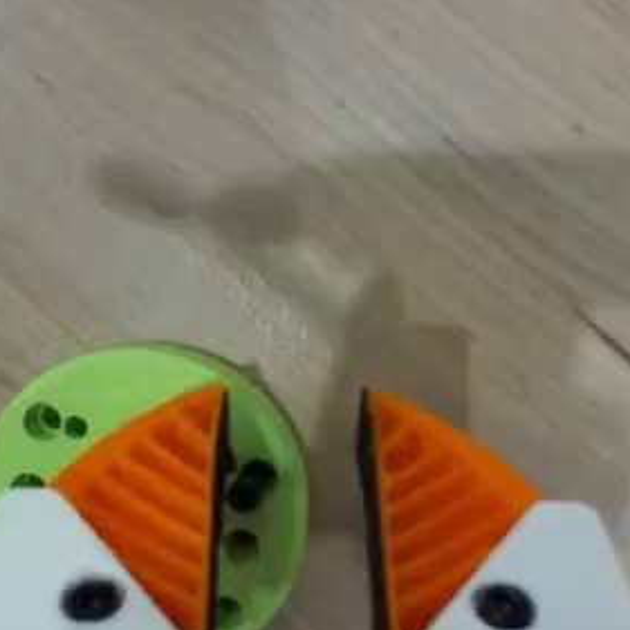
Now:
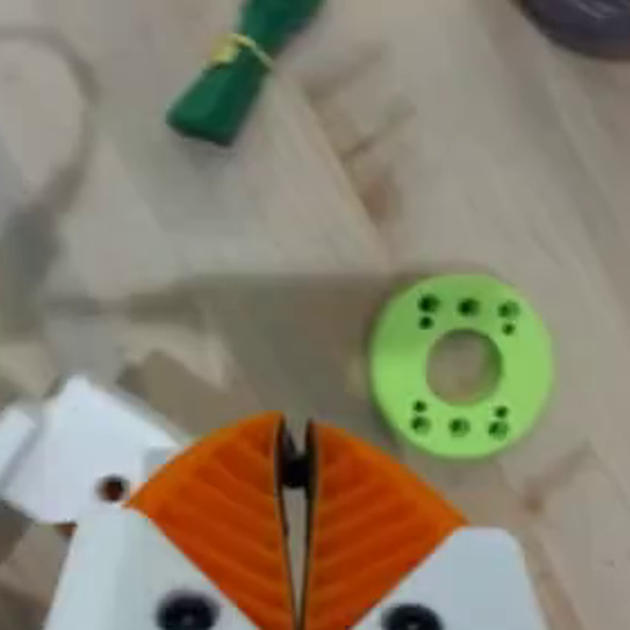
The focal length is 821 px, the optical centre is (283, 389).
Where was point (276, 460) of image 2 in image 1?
on the gripper
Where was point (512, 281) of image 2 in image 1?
[161, 181]
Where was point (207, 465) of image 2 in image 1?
on the gripper
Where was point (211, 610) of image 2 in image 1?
on the gripper
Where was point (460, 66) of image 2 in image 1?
out of view
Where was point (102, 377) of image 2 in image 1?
out of view
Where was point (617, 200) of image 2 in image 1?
out of view
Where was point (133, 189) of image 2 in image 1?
out of view
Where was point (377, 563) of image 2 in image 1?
on the gripper
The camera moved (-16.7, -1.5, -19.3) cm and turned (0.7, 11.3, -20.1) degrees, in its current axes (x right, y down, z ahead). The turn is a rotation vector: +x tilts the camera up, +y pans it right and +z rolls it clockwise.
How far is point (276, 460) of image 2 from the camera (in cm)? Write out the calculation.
Same point in image 1: it moves with the camera, so can't triangulate
Depth by eye ≈ 17.8 cm
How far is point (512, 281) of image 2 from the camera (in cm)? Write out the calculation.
Same point in image 1: (161, 181)
Lens distortion: small
With the camera's turn undone = (161, 181) rotated by (-0.7, -11.3, 20.1) degrees = (75, 124)
Disparity in x = 75 − 512 = -437 px
Pixels from centre = 75 − 283 = -208 px
Depth = (focal length × move right − pixels from centre × move ahead) / disparity = (821 × (-16.7) − (-208) × (-19.3)) / (-437) = (-13710.7 − 4014.4) / (-437) = -17725.1 / (-437) = 40.6 cm
